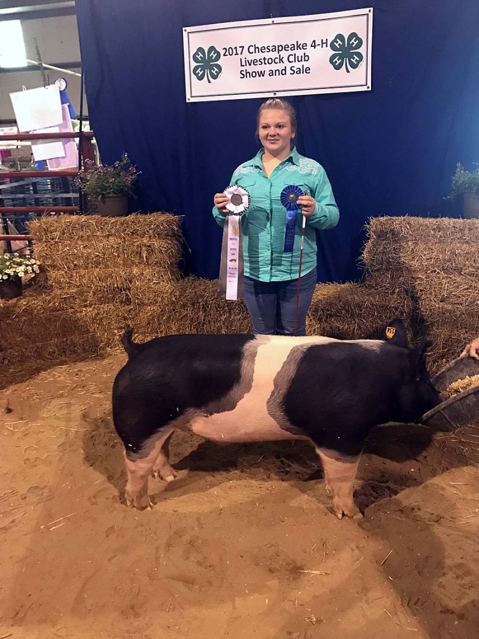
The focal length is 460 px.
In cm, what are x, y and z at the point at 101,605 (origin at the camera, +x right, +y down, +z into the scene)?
(-56, 117, 188)

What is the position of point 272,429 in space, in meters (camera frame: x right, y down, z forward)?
(0.16, 0.53, 2.23)

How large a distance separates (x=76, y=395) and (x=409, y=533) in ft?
8.45

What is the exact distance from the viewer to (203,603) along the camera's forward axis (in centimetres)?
187

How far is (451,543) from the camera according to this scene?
2.11m

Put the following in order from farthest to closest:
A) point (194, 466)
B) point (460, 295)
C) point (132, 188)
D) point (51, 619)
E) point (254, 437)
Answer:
point (132, 188) → point (460, 295) → point (194, 466) → point (254, 437) → point (51, 619)

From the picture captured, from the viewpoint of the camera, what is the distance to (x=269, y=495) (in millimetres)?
2451

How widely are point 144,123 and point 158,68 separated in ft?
1.61

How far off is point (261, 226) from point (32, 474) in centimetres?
199

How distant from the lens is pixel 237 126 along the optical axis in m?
4.25

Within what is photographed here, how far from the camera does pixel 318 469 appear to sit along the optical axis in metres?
2.64

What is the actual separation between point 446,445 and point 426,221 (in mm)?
1758

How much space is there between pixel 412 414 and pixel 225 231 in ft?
4.70

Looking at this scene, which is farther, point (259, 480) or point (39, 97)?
point (39, 97)

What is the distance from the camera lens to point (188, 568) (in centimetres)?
203

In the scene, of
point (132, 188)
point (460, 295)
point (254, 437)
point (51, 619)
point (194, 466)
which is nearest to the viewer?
point (51, 619)

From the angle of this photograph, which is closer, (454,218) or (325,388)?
(325,388)

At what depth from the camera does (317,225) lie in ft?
8.75

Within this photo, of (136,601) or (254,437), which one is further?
(254,437)

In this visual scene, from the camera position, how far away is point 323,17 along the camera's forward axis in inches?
149

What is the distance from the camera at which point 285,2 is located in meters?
3.85

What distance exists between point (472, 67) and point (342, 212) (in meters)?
1.52

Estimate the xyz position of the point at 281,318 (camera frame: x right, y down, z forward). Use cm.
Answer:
(27, -1, 289)
